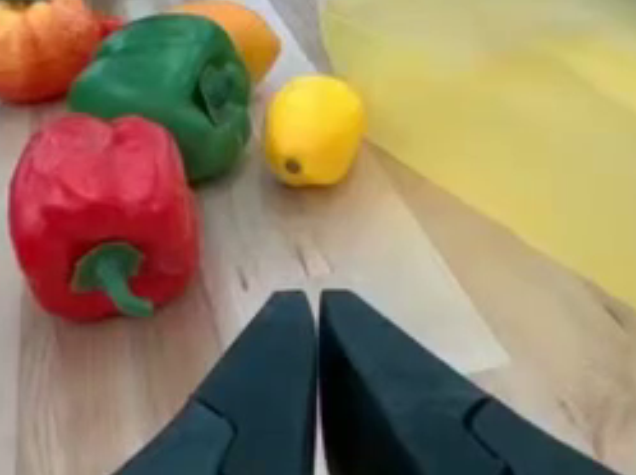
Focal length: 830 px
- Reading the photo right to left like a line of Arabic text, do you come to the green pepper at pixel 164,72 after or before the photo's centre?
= after
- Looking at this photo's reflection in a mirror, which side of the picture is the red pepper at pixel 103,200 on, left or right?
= right
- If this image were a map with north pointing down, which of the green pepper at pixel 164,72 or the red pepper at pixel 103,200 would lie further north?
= the red pepper
